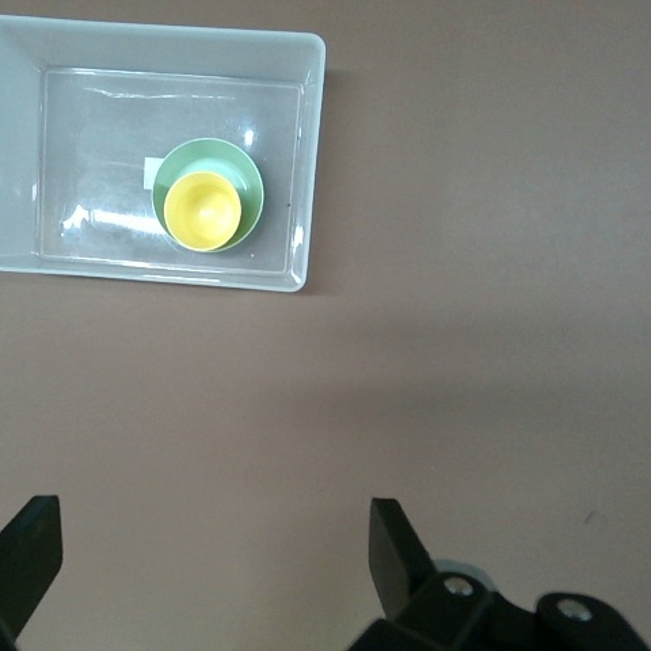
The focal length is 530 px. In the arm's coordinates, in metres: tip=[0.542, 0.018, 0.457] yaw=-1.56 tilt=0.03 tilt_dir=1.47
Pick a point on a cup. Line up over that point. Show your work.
Cup: at (205, 213)
Spot straight below the gripper: (253, 350)
Gap right in the image ≈ -0.045 m
Gap up in the image ≈ 0.152 m
Image right, in the arm's axes = (cos(yaw), sin(yaw)) = (cos(-1.56), sin(-1.56)) = (0.011, -1.000)
Image up, in the arm's axes = (-sin(yaw), cos(yaw)) = (1.000, 0.011)
Move = gap right × image right + gap up × image up = -0.045 × (0.011, -1.000) + 0.152 × (1.000, 0.011) = (0.152, 0.047) m
New position = tip + move = (0.542, 0.018) + (0.152, 0.047) = (0.694, 0.065) m
Length of the move = √(0.152² + 0.047²) = 0.159 m
Lined up before moving (within 0.02 m)? 0.159 ≥ 0.02, so no
